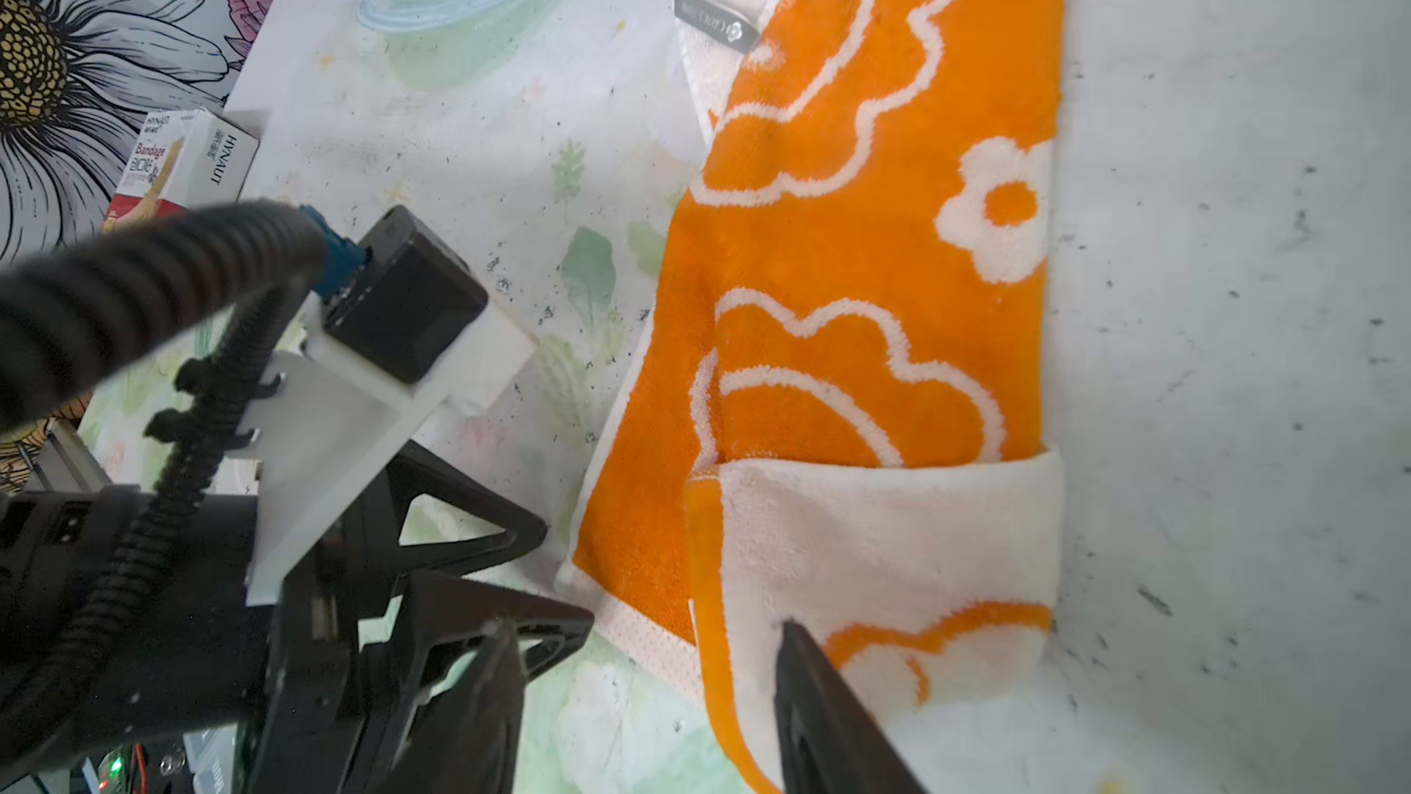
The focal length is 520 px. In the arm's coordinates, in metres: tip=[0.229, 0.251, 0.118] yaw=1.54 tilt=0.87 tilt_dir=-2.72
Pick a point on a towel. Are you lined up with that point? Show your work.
Towel: at (825, 476)
Where the gripper would land, going straight down: (763, 593)
Error right in the image ≈ 0.020 m
Error up in the image ≈ 0.035 m
Image right, in the arm's axes = (cos(yaw), sin(yaw)) = (cos(1.54), sin(1.54)) = (0.031, 1.000)
Image up, in the arm's axes = (-sin(yaw), cos(yaw)) = (-1.000, 0.031)
Move = error right × image right + error up × image up = 0.020 × (0.031, 1.000) + 0.035 × (-1.000, 0.031) = (-0.034, 0.021) m
New position = tip + move = (0.229, 0.251) + (-0.034, 0.021) = (0.195, 0.272) m
Distance to move = √((-0.034)² + 0.021²) = 0.040 m
Lined up (within 0.02 m)? 0.040 ≥ 0.02, so no
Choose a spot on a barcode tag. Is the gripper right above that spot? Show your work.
Barcode tag: at (721, 23)
Where the gripper would land, going straight down: (763, 593)
Error right in the image ≈ -0.010 m
Error up in the image ≈ 0.243 m
Image right, in the arm's axes = (cos(yaw), sin(yaw)) = (cos(1.54), sin(1.54)) = (0.031, 1.000)
Image up, in the arm's axes = (-sin(yaw), cos(yaw)) = (-1.000, 0.031)
Move = error right × image right + error up × image up = -0.010 × (0.031, 1.000) + 0.243 × (-1.000, 0.031) = (-0.243, -0.002) m
New position = tip + move = (0.229, 0.251) + (-0.243, -0.002) = (-0.014, 0.249) m
Distance to move = √((-0.243)² + (-0.002)²) = 0.243 m
Lined up (within 0.02 m)? 0.243 ≥ 0.02, so no
